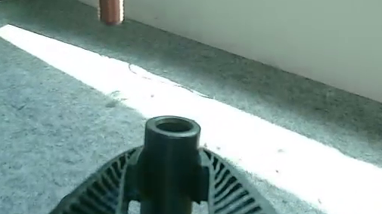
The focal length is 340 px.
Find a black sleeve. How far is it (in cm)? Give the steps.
Pixel: (169, 170)
Edges: (136, 172), (204, 175)
Span in pixels = √((204 − 136)² + (175 − 172)²) = 68 px
Physical span ≈ 2.3 cm
Depth = focal length × physical span / span in pixels = 340 × 2.3 / 68 = 11.5 cm
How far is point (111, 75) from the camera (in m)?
0.44
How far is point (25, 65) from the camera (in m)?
0.45
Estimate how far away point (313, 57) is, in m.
0.46
